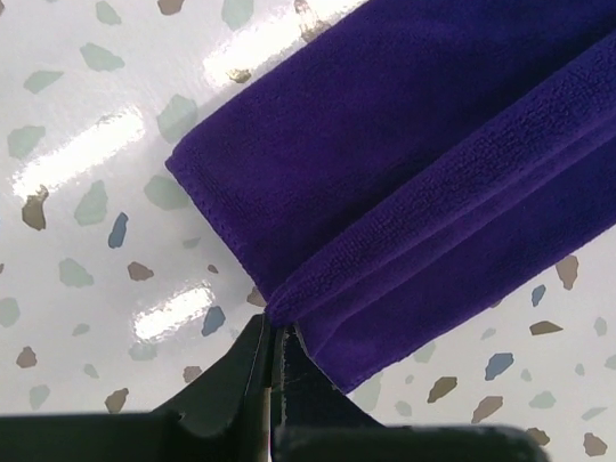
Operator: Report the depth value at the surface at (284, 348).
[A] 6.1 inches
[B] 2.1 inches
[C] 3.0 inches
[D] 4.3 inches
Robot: [D] 4.3 inches
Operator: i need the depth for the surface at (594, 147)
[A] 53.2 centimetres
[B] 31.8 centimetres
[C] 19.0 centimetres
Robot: [C] 19.0 centimetres
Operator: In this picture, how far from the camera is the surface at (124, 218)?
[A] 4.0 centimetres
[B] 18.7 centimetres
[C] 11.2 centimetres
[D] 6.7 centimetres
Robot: [B] 18.7 centimetres
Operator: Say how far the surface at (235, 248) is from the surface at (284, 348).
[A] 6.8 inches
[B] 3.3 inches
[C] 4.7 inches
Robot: [B] 3.3 inches
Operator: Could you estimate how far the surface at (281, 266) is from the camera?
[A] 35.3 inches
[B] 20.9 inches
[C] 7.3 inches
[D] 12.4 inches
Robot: [C] 7.3 inches
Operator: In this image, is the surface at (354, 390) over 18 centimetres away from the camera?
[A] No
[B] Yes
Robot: [B] Yes
